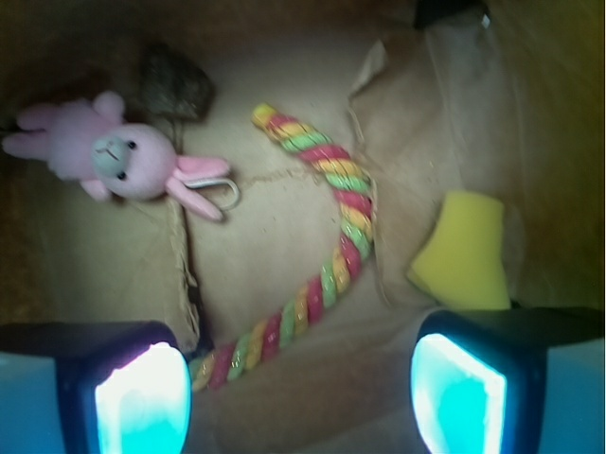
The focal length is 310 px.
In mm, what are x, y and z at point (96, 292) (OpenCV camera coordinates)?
(-116, 37, 183)

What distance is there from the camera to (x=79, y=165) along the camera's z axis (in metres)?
0.149

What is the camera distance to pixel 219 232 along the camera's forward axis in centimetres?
18.3

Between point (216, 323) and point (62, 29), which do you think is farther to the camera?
point (216, 323)

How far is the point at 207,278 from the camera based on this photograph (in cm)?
18.3

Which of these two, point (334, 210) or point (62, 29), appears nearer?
point (62, 29)

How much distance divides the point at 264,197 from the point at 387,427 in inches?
6.20

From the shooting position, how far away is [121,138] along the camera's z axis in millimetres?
144

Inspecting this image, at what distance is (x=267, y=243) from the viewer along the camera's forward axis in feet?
0.599

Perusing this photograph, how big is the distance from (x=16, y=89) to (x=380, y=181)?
0.198m

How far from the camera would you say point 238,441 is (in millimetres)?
185

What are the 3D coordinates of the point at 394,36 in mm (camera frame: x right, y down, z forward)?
(60, -109, 169)

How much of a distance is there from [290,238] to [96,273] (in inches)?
4.66

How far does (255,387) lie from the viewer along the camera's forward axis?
18.3cm

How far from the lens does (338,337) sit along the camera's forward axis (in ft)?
0.601

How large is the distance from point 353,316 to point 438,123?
12.3 centimetres

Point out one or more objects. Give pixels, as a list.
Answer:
- green sponge (464, 250)
- red-yellow-green rope (343, 269)

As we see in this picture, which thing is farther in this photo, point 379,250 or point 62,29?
point 379,250
